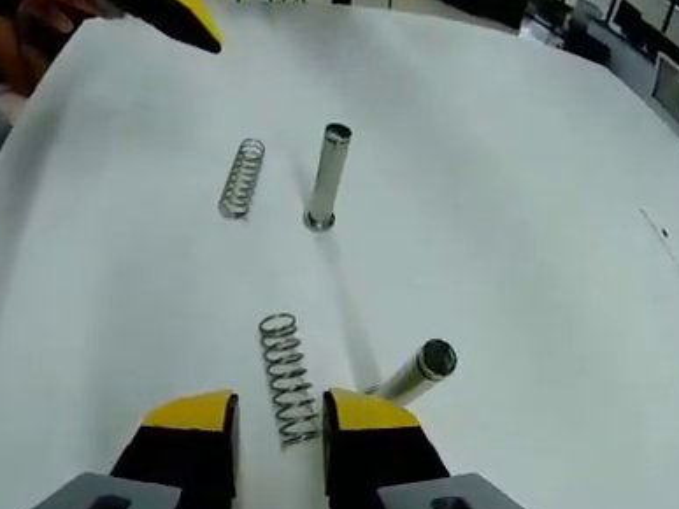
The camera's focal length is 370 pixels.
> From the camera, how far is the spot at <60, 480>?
90 millimetres
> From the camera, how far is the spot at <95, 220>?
165 millimetres
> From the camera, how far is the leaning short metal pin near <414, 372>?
98 millimetres
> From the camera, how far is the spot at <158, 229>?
171 millimetres
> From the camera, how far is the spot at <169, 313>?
146 millimetres
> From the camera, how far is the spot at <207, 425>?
87 millimetres
